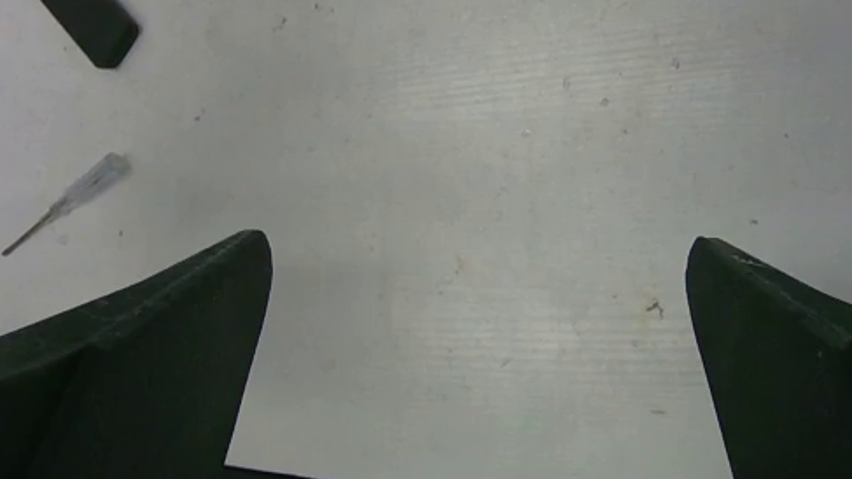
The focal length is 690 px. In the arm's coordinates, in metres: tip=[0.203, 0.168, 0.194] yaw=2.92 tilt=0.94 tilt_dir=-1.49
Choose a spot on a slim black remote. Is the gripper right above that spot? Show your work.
Slim black remote: pixel (102, 28)
Where the gripper would land: (632, 205)
Offset right in the image: about -0.332 m
Offset up in the image: about 0.106 m
Image right, in the arm's axes = (cos(yaw), sin(yaw)) = (cos(2.92), sin(2.92)) = (-0.976, 0.220)
Image up, in the arm's axes = (-sin(yaw), cos(yaw)) = (-0.220, -0.976)
Move = offset right * image right + offset up * image up = -0.332 * (-0.976, 0.220) + 0.106 * (-0.220, -0.976) = (0.301, -0.176) m
Target = tip + move = (0.203, 0.168) + (0.301, -0.176) = (0.504, -0.008) m
Distance to move = sqrt(0.301^2 + (-0.176)^2) = 0.349 m
Lined up (within 0.02 m)? 0.349 >= 0.02, so no
